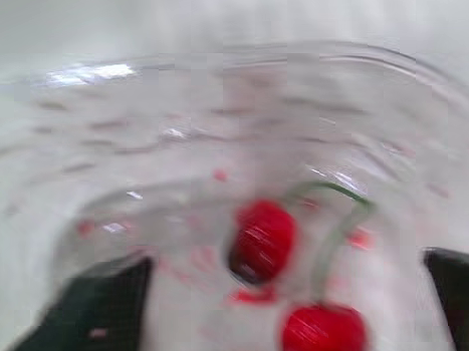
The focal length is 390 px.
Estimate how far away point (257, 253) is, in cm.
14.0
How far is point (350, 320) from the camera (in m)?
0.139
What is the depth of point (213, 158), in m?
0.143
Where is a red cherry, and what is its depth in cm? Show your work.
Location: (318, 332)
Opposite edges: (281, 346), (368, 346)
Size in the image = 368 − 281 = 87 px
Real size ≈ 3.1 cm
Distance = focal length × real size ÷ size in the image = 390 × 3.1 ÷ 87 = 13.9 cm
